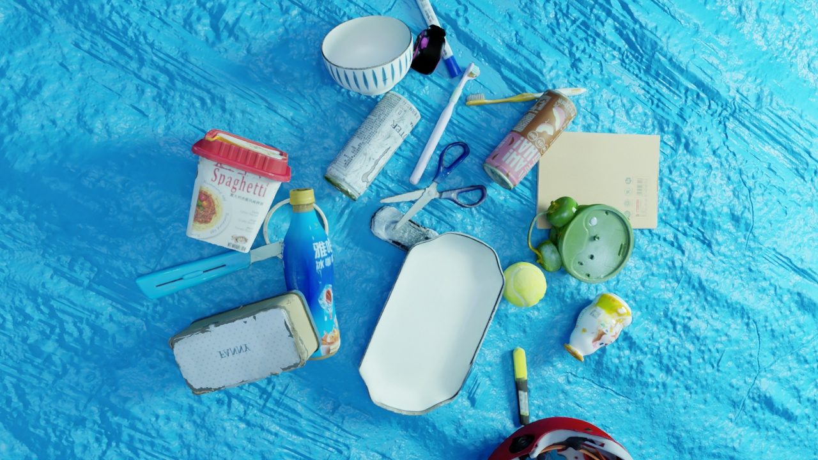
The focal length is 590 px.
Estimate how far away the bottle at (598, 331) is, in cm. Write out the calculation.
Opposite edges: (570, 353), (623, 300)
Real size ~ 11.3 cm
Size in the image = sqrt((623 - 570)**2 + (353 - 300)**2) = 75 px
Depth = focal length * real size / size in the image = 590 * 11.3 / 75 = 88.9 cm
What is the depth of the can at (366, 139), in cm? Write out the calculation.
Opposite edges: (407, 99), (338, 189)
Real size ~ 15.1 cm
Size in the image = sqrt((407 - 338)**2 + (189 - 99)**2) = 113 px
Depth = focal length * real size / size in the image = 590 * 15.1 / 113 = 78.8 cm
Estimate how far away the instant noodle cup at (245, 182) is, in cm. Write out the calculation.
Opposite edges: (247, 139), (212, 244)
Real size ~ 13.7 cm
Size in the image = sqrt((247 - 212)**2 + (244 - 139)**2) = 111 px
Depth = focal length * real size / size in the image = 590 * 13.7 / 111 = 72.8 cm
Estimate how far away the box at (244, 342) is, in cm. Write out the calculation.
Opposite edges: (176, 363), (313, 322)
Real size ~ 17.7 cm
Size in the image = sqrt((313 - 176)**2 + (363 - 322)**2) = 143 px
Depth = focal length * real size / size in the image = 590 * 17.7 / 143 = 73.0 cm
